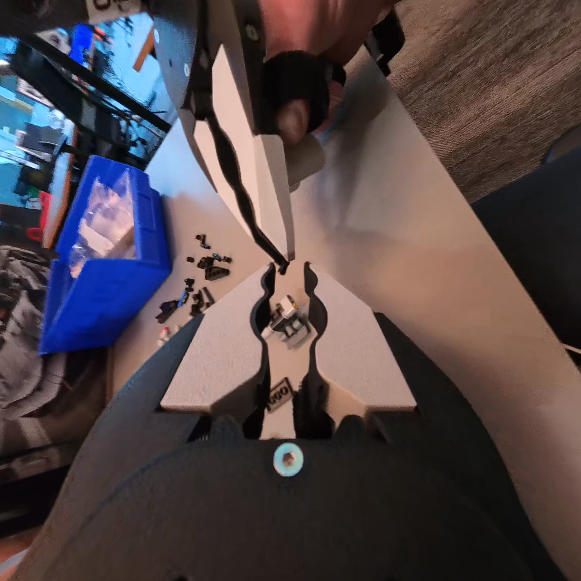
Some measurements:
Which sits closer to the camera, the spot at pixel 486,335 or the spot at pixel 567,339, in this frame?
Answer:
the spot at pixel 486,335
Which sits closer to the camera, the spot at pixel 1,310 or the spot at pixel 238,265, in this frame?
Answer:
the spot at pixel 238,265
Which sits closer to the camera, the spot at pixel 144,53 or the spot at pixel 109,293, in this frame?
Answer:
the spot at pixel 109,293
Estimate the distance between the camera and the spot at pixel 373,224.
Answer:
roughly 6.9 in
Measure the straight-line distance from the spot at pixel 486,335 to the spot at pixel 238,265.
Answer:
roughly 8.6 in
